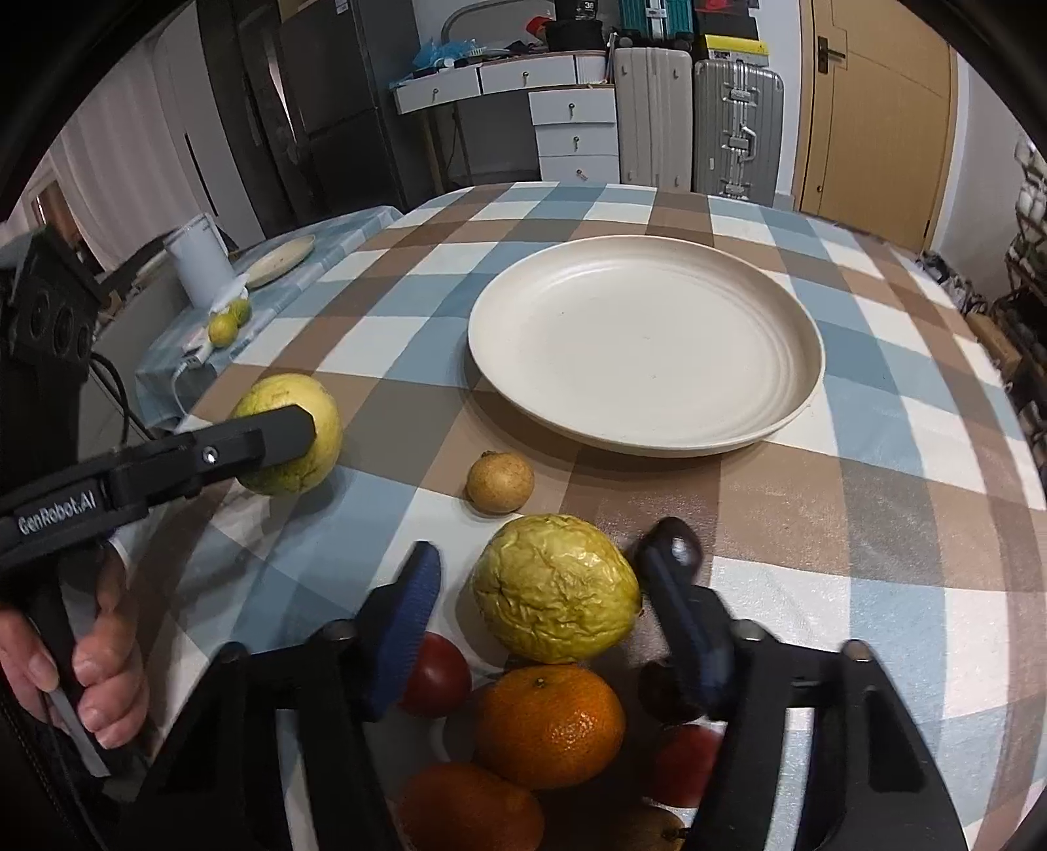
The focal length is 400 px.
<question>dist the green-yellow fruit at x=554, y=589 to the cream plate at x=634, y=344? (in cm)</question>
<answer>~16.8 centimeters</answer>
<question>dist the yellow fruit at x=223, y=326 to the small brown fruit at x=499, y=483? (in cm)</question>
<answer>~69.4 centimeters</answer>
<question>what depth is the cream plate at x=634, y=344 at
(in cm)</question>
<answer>23.0 centimeters from the camera.</answer>
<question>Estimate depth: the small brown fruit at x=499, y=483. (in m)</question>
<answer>About 0.161 meters from the camera.</answer>
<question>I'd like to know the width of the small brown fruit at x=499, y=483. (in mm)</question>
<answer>28 millimeters, roughly.</answer>
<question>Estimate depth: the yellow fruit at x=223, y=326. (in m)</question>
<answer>Somewhere near 0.517 meters.</answer>
